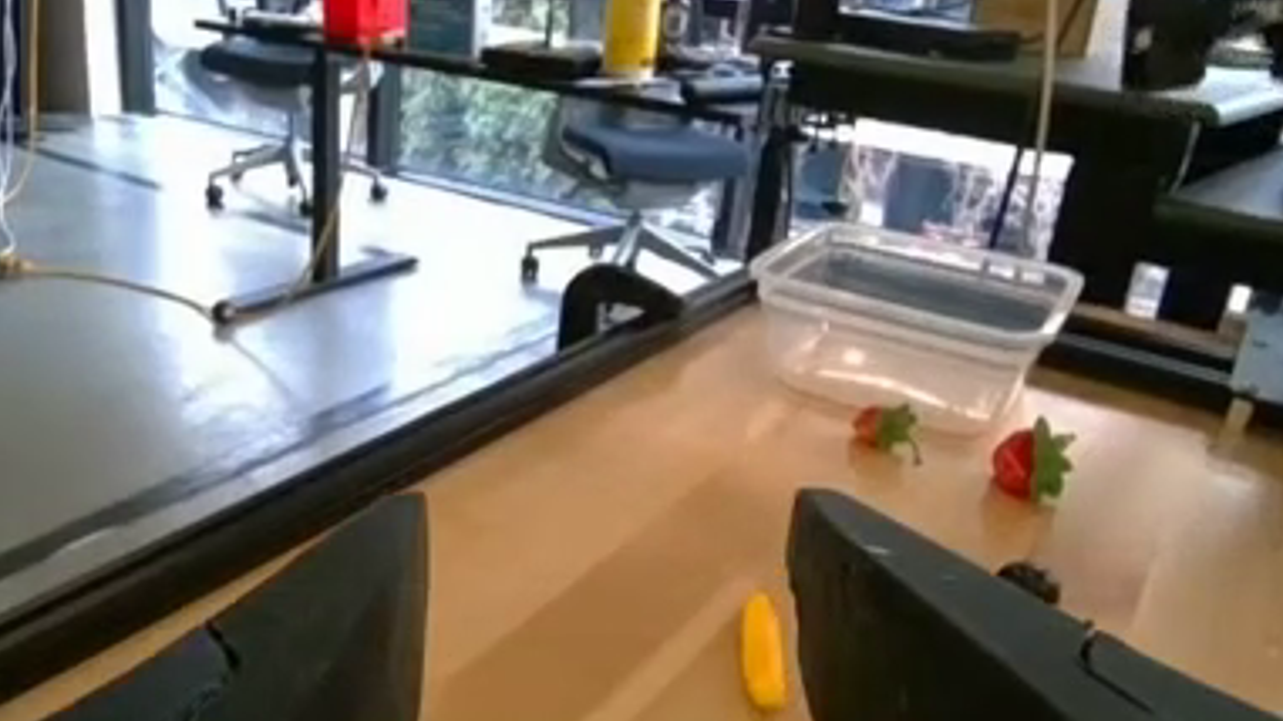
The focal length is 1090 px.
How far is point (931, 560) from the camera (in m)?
0.087
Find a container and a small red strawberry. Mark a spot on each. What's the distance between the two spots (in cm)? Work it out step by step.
Container: at (914, 318), depth ≈ 58.9 cm
Small red strawberry: at (1032, 463), depth ≈ 54.4 cm
Offset in the image plane ≈ 8.6 cm
Depth offset = 58.9 − 54.4 = 4.5 cm
Total distance = √(offset in the image plane² + depth offset²) = √(8.6² + 4.5²) = 9.7 cm
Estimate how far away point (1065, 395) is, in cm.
67.0
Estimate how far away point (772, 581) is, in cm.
45.6
